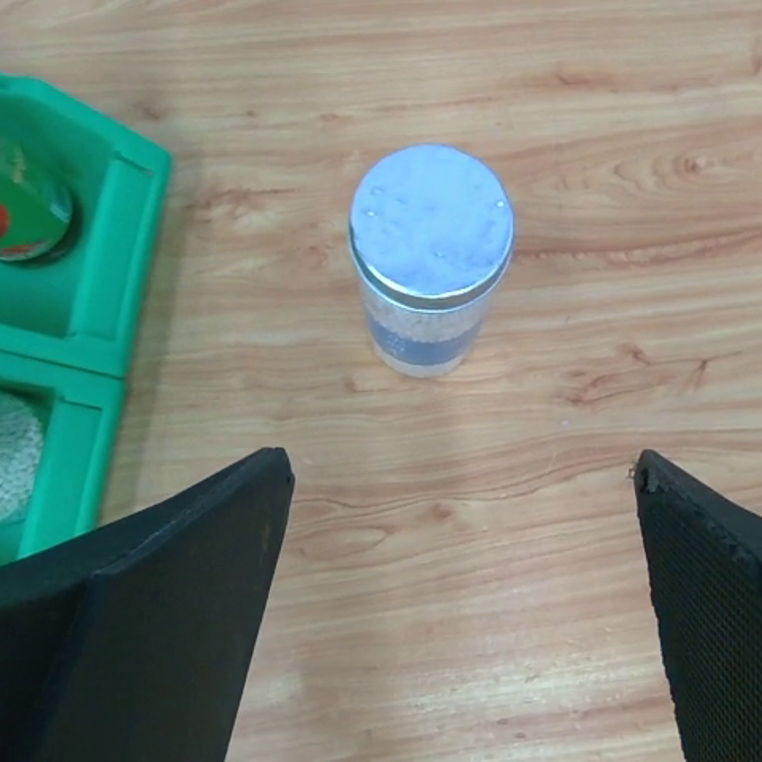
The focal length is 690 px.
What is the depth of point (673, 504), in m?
0.115
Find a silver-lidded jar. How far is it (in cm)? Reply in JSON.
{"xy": [431, 215], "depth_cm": 23.5}
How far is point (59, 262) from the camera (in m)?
0.363
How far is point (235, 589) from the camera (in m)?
0.120
